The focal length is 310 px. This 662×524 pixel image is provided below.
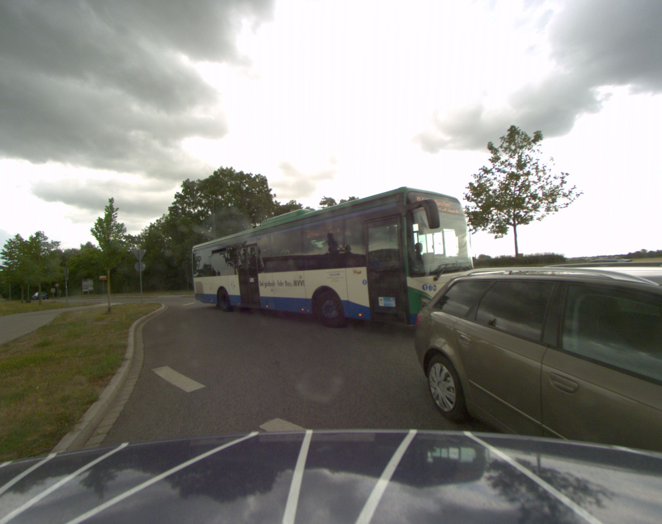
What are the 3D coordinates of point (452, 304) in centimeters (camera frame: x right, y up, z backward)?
(120, -43, -316)

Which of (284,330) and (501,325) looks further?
(284,330)

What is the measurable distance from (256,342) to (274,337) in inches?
21.8

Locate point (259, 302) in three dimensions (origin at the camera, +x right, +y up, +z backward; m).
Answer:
(-2.43, -1.33, -9.99)

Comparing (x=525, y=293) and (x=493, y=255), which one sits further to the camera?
(x=493, y=255)

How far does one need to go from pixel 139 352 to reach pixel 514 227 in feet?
62.1

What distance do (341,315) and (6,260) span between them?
35.9 meters

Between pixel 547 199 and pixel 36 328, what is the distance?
78.1ft

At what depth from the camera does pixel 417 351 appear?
3399 mm

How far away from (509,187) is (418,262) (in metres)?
13.2

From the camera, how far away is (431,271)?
6.70 meters

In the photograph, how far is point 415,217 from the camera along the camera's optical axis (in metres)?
5.69

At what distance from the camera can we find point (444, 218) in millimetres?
7204

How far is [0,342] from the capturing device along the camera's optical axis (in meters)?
7.97

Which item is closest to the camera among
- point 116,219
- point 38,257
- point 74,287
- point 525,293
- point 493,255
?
point 525,293

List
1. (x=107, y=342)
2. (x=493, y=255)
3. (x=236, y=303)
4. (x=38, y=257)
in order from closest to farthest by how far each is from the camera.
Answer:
(x=107, y=342) < (x=236, y=303) < (x=493, y=255) < (x=38, y=257)

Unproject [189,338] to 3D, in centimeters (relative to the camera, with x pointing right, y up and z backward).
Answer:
(-377, -203, -777)

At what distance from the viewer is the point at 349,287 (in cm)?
692

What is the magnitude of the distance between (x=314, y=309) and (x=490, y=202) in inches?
546

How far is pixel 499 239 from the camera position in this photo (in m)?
17.0

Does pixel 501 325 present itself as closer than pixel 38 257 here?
Yes

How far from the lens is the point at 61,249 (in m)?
24.4

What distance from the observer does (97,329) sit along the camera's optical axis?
9.56 metres
